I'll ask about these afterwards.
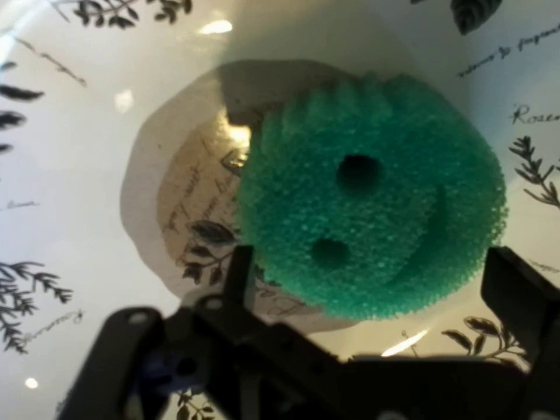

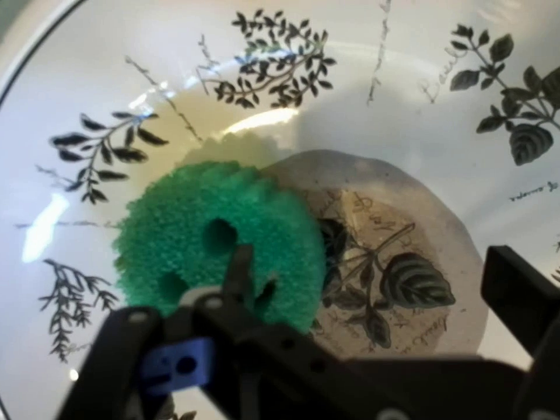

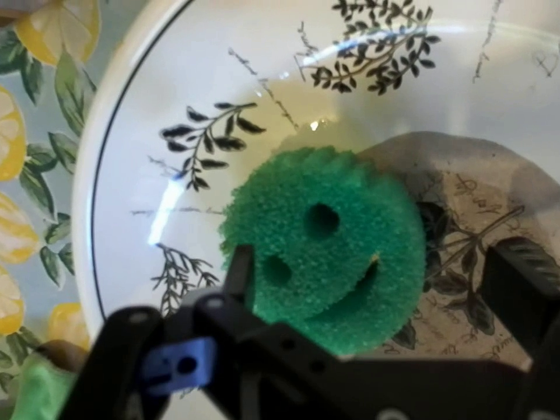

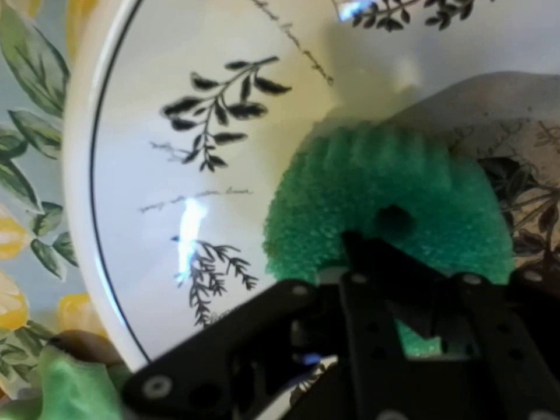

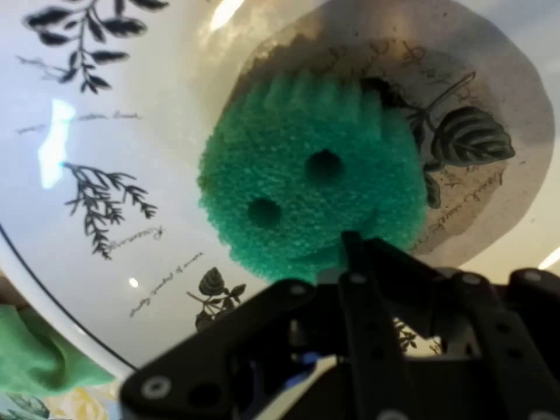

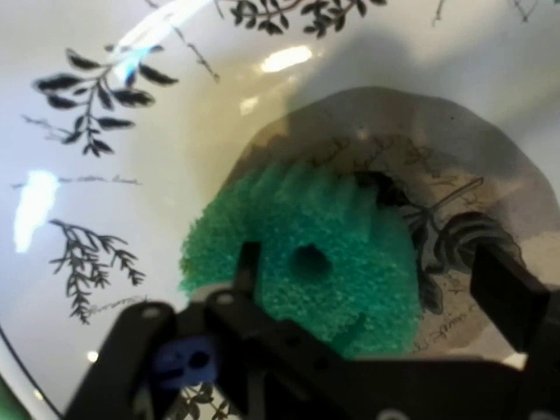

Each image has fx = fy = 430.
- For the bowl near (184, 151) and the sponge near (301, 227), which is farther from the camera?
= bowl
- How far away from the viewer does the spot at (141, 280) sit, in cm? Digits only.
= 22.5
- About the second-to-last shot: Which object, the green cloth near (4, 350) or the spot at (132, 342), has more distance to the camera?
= green cloth near (4, 350)
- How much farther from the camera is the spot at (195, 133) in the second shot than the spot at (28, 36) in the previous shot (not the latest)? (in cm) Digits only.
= 4.8
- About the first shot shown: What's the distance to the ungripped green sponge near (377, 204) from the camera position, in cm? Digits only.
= 14.7
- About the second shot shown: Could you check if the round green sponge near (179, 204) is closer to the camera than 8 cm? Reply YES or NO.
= NO
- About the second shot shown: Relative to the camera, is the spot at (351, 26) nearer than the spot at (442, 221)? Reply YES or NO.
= YES
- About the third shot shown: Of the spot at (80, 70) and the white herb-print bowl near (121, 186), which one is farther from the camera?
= spot at (80, 70)
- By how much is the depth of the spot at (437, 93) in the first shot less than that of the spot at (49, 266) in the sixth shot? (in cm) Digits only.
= 4.7
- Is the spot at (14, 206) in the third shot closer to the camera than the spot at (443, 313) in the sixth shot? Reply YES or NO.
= NO
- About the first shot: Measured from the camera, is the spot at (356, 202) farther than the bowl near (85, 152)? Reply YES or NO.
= NO
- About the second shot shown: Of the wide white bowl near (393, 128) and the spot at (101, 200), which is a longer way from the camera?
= spot at (101, 200)
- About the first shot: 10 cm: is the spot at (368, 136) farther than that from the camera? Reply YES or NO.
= YES
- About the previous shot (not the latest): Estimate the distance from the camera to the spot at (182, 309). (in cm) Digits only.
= 25.6
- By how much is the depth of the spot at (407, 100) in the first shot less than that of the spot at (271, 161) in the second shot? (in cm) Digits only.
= 6.6
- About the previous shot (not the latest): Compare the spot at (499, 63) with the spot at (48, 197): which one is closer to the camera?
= spot at (499, 63)
